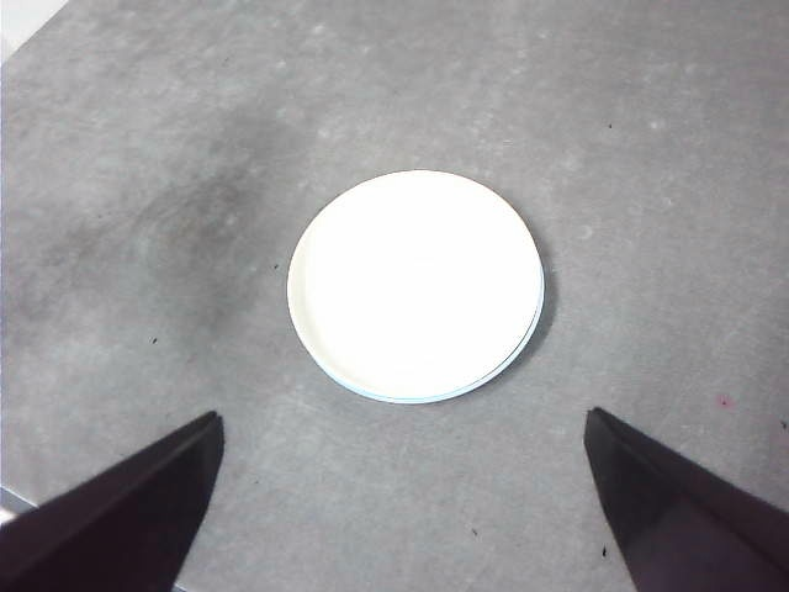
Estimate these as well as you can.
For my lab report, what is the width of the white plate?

7.9 in.

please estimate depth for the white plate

18.6 in.

